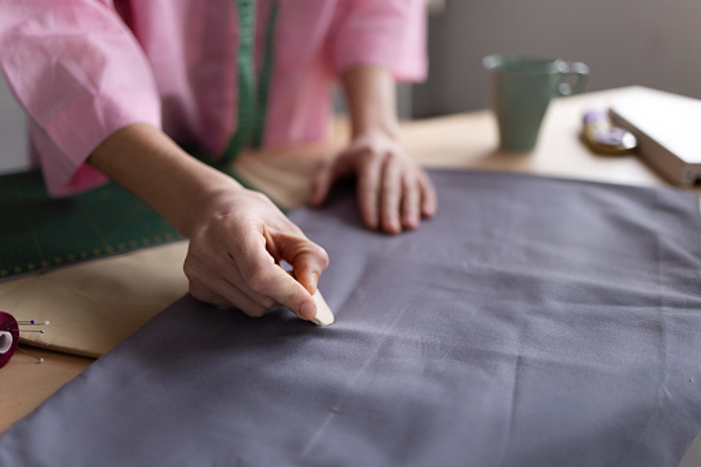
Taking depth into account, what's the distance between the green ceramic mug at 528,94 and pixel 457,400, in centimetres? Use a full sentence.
Taking depth into account, the green ceramic mug at 528,94 and pixel 457,400 are 49.2 centimetres apart.
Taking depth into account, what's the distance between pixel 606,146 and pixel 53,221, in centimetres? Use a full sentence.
Taking depth into account, pixel 606,146 and pixel 53,221 are 60.8 centimetres apart.
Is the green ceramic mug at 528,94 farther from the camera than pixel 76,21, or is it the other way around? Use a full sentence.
Looking at the green ceramic mug at 528,94 and pixel 76,21, the one further back is the green ceramic mug at 528,94.
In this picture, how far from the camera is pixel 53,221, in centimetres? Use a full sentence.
From the viewpoint of this photo, pixel 53,221 is 89.6 centimetres away.
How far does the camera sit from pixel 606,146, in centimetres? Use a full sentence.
The estimated depth of pixel 606,146 from the camera is 103.5 centimetres.
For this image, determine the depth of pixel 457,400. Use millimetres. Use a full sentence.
Seen from the camera, pixel 457,400 lies at a depth of 631 millimetres.
